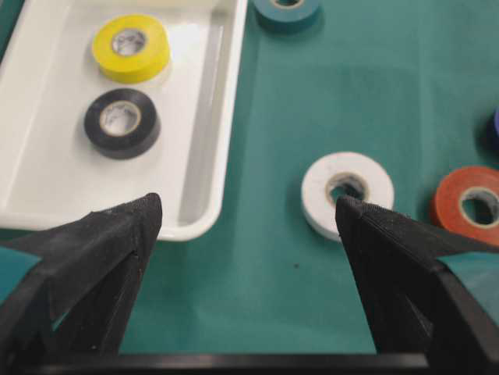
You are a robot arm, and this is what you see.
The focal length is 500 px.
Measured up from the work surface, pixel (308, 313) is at 0.0 cm.
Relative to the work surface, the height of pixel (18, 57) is 3.8 cm.
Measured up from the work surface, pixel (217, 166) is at 4.2 cm.
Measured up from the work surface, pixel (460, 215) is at 1.8 cm.
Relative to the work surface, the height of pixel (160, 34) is 2.4 cm.
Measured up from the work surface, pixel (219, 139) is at 4.3 cm.
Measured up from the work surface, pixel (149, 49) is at 2.3 cm.
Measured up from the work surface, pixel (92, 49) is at 2.2 cm.
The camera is 41.0 cm above the work surface.
